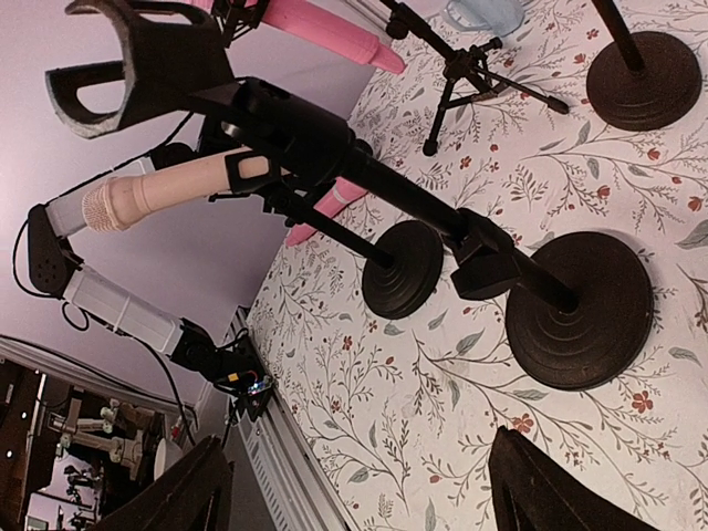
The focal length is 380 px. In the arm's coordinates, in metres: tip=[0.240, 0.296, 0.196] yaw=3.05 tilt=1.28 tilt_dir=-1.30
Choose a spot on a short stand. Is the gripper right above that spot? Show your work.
Short stand: at (645, 80)
Spot straight below the gripper: (588, 457)
Offset right in the picture ≈ 0.171 m
Offset up in the picture ≈ 0.232 m
Picture right, in the arm's axes = (cos(yaw), sin(yaw)) = (cos(3.05), sin(3.05)) = (-0.996, 0.091)
Picture up, in the arm's axes = (-sin(yaw), cos(yaw)) = (-0.091, -0.996)
Move = offset right * picture right + offset up * picture up = 0.171 * (-0.996, 0.091) + 0.232 * (-0.091, -0.996) = (-0.191, -0.216) m
New position = tip + move = (0.240, 0.296) + (-0.191, -0.216) = (0.049, 0.080) m
Length of the move = sqrt((-0.191)^2 + (-0.216)^2) = 0.288 m
Lined up (within 0.02 m)? 0.288 >= 0.02, so no
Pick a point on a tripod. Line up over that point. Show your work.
Tripod: at (462, 63)
Spot straight below the gripper: (588, 457)
Offset right in the picture ≈ 0.046 m, after correcting for the viewing angle (in raw pixels, the point is left of the landing spot)
Offset up in the picture ≈ 0.357 m
Picture right, in the arm's axes = (cos(yaw), sin(yaw)) = (cos(3.05), sin(3.05)) = (-0.996, 0.091)
Picture up, in the arm's axes = (-sin(yaw), cos(yaw)) = (-0.091, -0.996)
Move = offset right * picture right + offset up * picture up = 0.046 * (-0.996, 0.091) + 0.357 * (-0.091, -0.996) = (-0.078, -0.351) m
New position = tip + move = (0.240, 0.296) + (-0.078, -0.351) = (0.162, -0.055) m
Length of the move = sqrt((-0.078)^2 + (-0.351)^2) = 0.360 m
Lined up before moving (within 0.02 m)? 0.360 >= 0.02, so no
